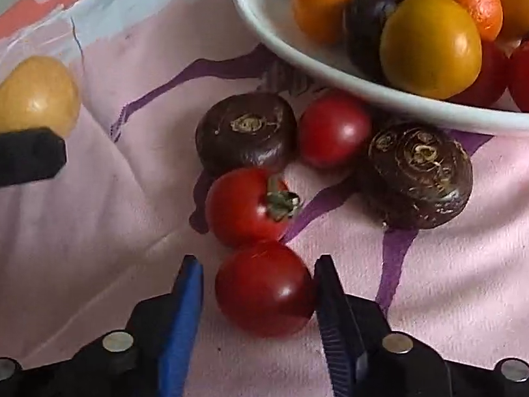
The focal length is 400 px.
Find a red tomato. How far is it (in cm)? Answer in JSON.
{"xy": [265, 287], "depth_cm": 11.0}
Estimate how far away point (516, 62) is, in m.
0.122
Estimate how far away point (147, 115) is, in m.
0.202
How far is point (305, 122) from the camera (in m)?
0.148
